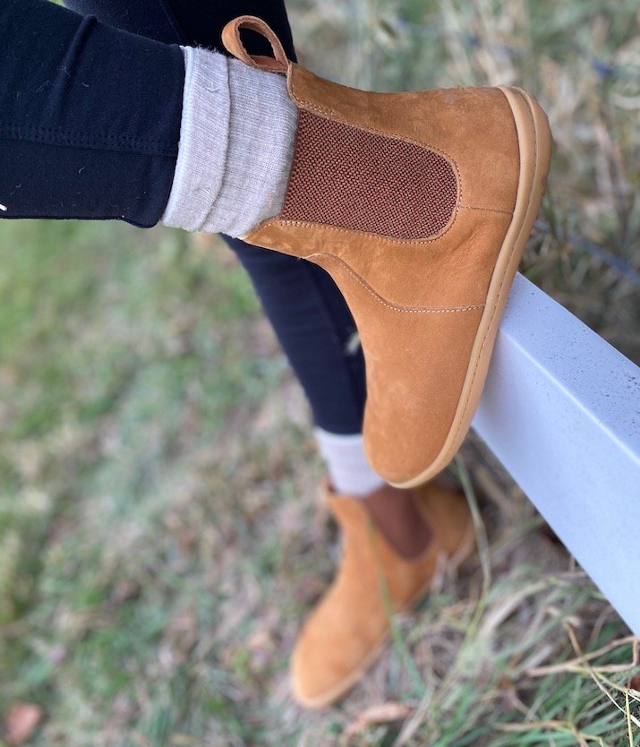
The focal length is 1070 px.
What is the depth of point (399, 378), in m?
0.669
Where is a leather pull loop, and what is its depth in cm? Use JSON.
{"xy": [243, 53], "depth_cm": 58.9}
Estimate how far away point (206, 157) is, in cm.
57.0
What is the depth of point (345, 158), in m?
0.606
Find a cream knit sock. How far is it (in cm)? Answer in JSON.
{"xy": [230, 145], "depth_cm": 57.5}
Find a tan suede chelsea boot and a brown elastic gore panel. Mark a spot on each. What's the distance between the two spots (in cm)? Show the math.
Tan suede chelsea boot: at (412, 238), depth ≈ 63.3 cm
Brown elastic gore panel: at (368, 181), depth ≈ 61.3 cm
Offset in the image plane ≈ 4.1 cm
Depth offset = 63.3 − 61.3 = 2.0 cm
Distance = √(offset in the image plane² + depth offset²) = √(4.1² + 2.0²) = 4.6 cm
